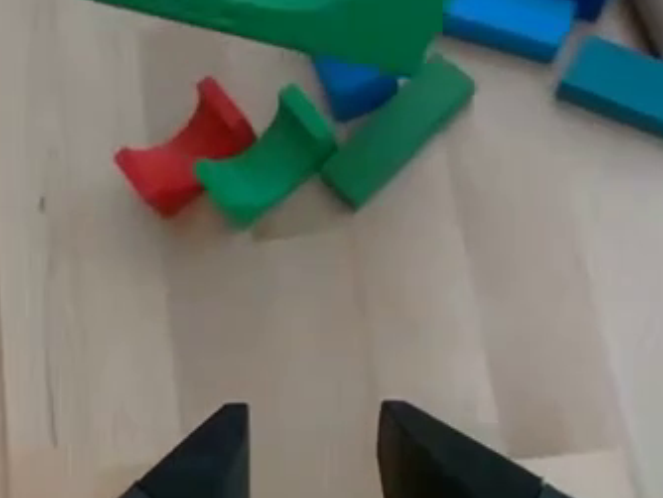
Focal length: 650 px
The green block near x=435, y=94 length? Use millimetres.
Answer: About 76 mm
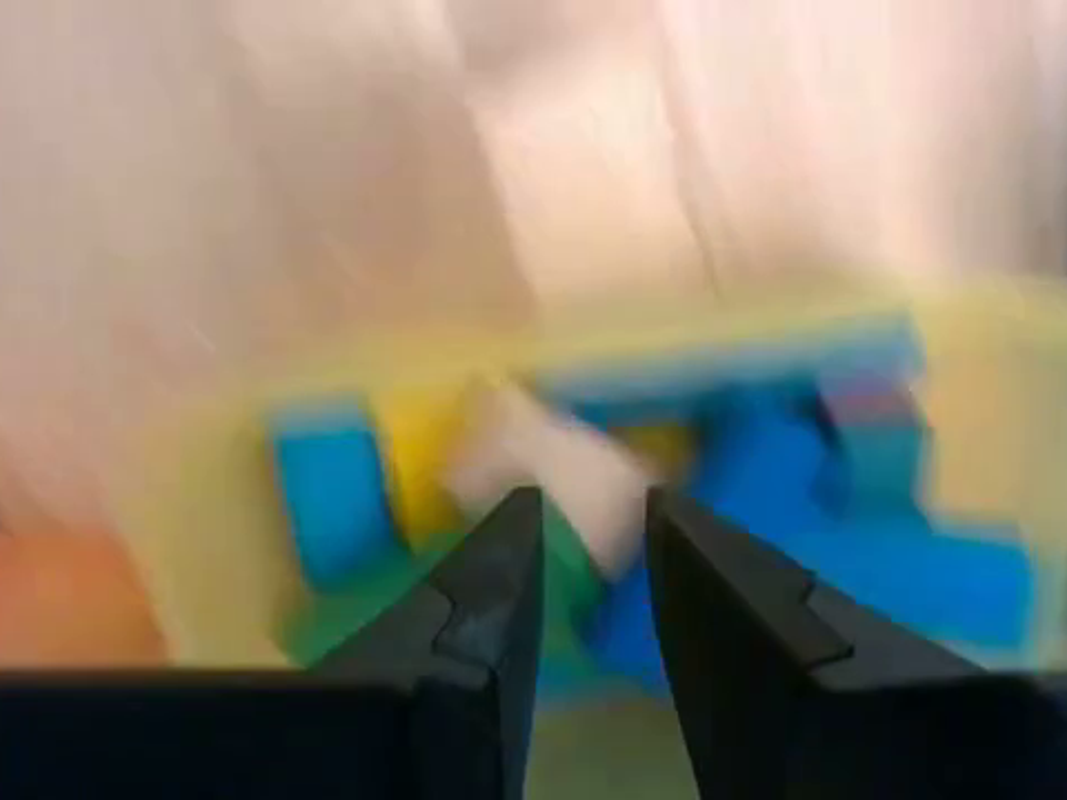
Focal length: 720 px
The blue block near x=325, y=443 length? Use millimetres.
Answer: About 43 mm
